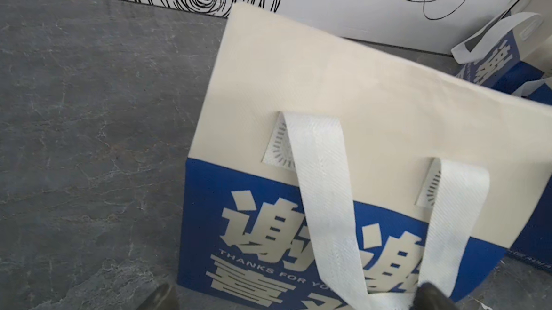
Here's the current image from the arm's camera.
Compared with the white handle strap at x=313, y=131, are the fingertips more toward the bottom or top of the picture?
The fingertips are closer to the bottom edge than the white handle strap at x=313, y=131.
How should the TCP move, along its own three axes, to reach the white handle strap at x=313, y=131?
Move 1.0 centimetres to the right, 1.3 centimetres up and 7.1 centimetres forward.
